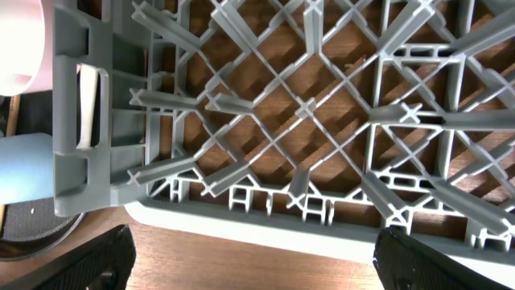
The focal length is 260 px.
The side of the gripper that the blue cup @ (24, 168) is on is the left.
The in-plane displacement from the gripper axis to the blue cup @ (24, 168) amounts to 23.0 cm left and 5.8 cm down.
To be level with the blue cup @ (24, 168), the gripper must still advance 15.0 cm.
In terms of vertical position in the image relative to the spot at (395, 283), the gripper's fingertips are further up.
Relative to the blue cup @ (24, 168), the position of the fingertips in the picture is lower.
